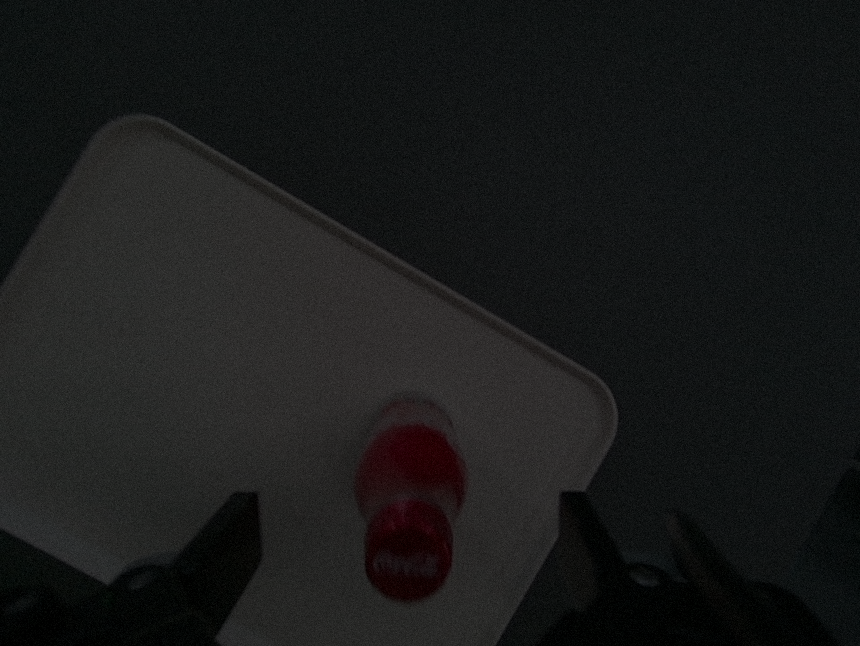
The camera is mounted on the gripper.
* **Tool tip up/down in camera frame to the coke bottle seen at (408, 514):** Down.
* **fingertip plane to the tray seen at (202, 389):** 0.171 m.
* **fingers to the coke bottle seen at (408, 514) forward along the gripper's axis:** 0.039 m.
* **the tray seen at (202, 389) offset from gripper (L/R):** Left 0.139 m.
